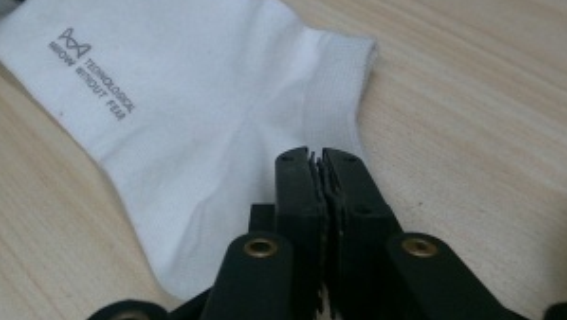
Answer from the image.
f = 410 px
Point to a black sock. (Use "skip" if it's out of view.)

skip

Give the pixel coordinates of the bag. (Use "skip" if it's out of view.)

skip

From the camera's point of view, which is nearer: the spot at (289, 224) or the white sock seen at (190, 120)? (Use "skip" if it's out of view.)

The closer one is the spot at (289, 224).

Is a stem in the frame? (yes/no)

no

